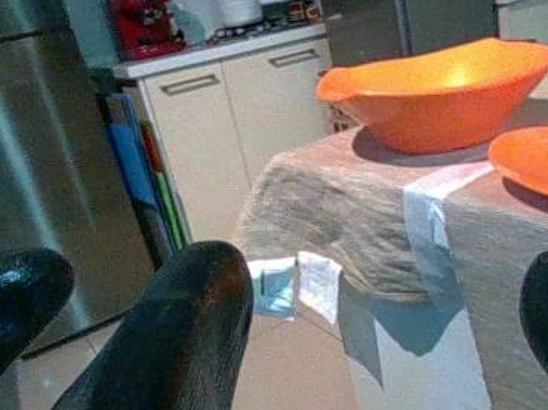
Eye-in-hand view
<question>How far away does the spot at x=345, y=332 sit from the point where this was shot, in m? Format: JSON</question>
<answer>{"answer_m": 0.560}</answer>
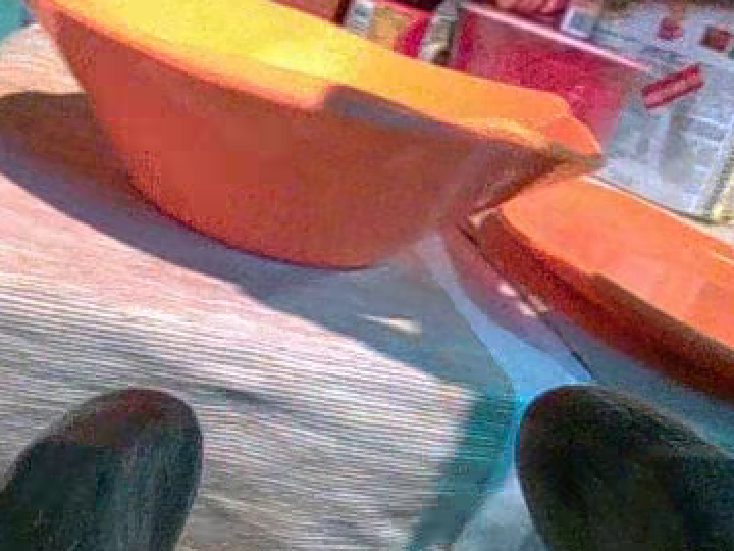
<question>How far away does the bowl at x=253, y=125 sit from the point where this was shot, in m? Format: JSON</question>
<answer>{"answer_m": 0.187}</answer>
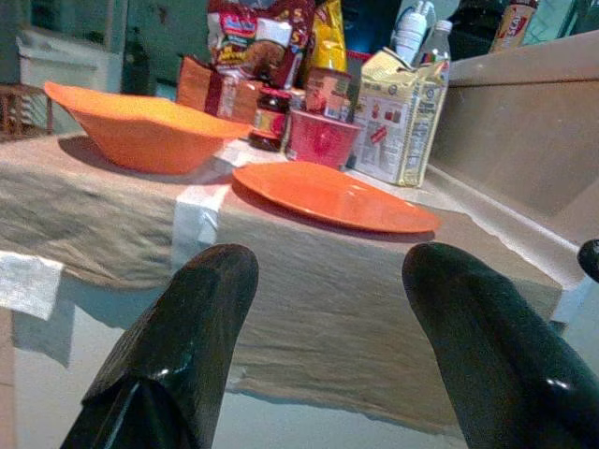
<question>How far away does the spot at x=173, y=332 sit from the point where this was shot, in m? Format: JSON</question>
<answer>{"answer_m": 0.061}</answer>
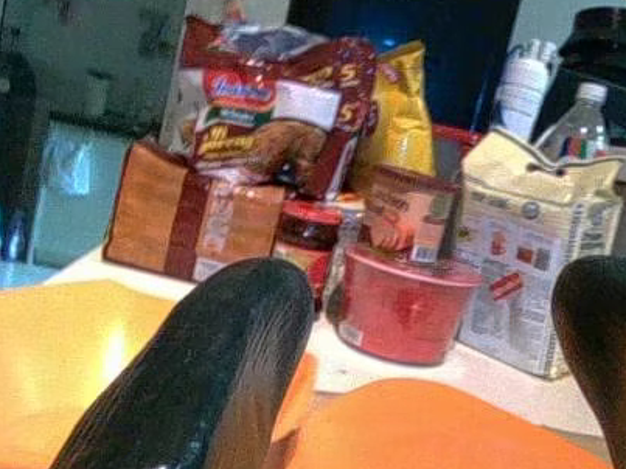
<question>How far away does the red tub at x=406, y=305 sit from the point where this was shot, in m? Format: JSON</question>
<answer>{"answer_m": 0.523}</answer>
